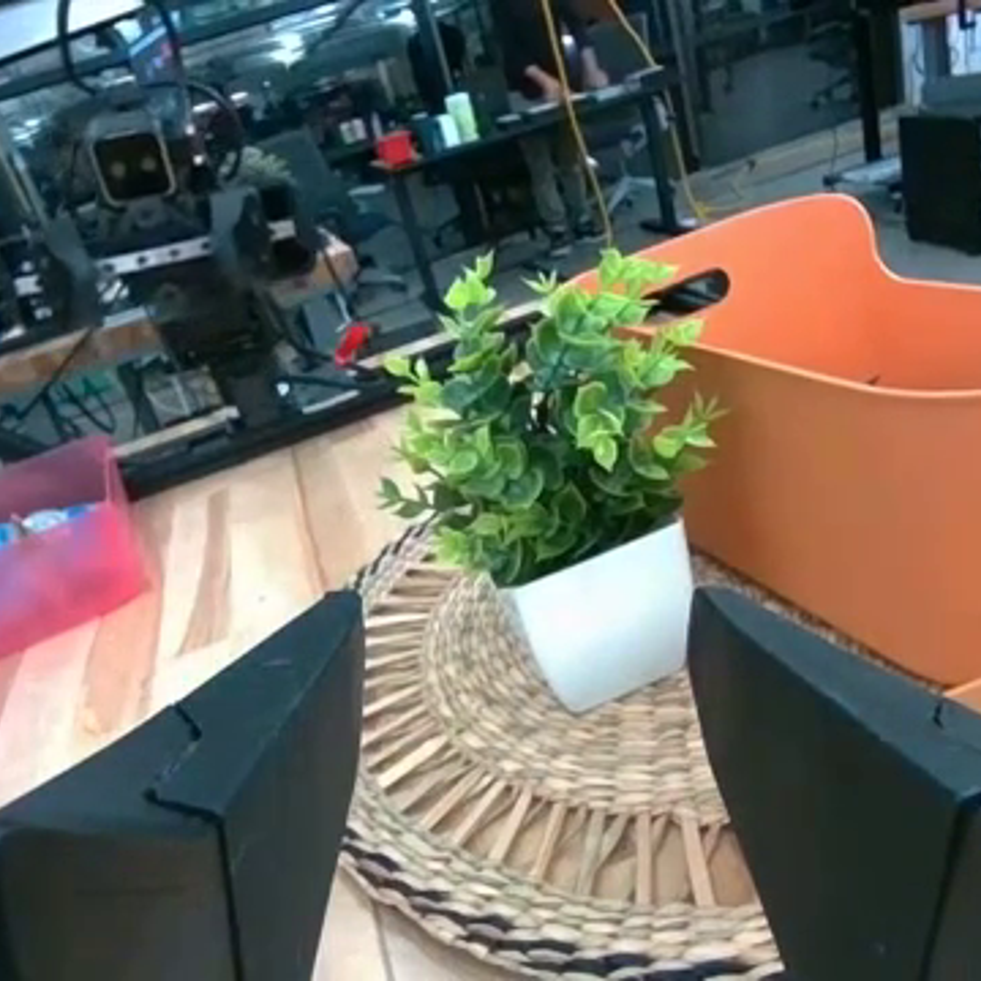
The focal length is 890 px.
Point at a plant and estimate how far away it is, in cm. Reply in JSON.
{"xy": [540, 450], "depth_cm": 28.8}
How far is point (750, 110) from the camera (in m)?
5.00
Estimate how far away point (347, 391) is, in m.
0.77
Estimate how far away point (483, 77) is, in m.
3.82
